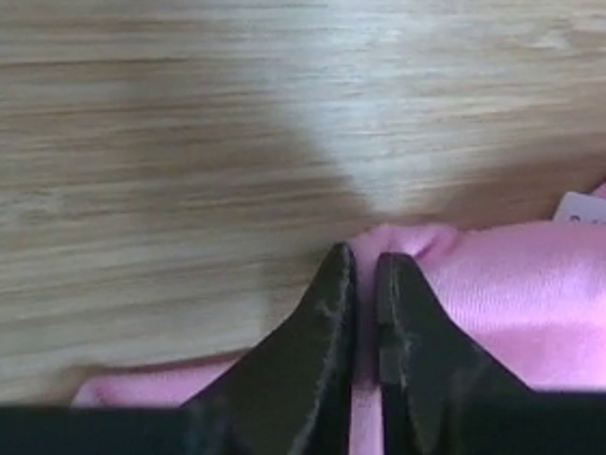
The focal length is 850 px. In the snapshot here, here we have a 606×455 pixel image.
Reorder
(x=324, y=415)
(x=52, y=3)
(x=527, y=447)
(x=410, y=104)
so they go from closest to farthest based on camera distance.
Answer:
(x=527, y=447)
(x=324, y=415)
(x=52, y=3)
(x=410, y=104)

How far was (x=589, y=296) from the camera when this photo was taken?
0.145 m

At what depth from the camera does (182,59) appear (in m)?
0.124

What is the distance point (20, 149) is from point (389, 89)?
0.057m

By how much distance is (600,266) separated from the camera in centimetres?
14.5

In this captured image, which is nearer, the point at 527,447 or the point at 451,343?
the point at 527,447

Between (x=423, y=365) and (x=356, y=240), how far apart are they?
0.196 ft

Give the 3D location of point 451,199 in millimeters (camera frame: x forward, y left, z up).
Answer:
(153, -27, 5)

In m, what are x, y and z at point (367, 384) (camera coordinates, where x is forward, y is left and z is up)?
(0.135, -0.010, -0.025)

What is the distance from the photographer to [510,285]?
0.147 metres

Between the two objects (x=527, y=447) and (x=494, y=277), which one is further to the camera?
(x=494, y=277)

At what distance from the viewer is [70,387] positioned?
0.147 metres

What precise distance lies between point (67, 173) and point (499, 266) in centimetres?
7.3

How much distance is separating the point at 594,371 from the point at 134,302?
0.083m

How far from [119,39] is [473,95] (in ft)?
0.196

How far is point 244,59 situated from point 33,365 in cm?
6.0

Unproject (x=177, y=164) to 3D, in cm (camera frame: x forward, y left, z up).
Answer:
(13.3, 1.9, 1.0)

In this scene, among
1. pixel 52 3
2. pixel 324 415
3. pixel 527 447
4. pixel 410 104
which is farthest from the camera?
pixel 410 104

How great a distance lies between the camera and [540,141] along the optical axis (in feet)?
0.502

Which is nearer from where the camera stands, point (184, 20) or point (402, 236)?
point (184, 20)

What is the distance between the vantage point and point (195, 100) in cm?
12.8

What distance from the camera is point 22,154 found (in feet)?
0.407

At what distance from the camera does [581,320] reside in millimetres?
148
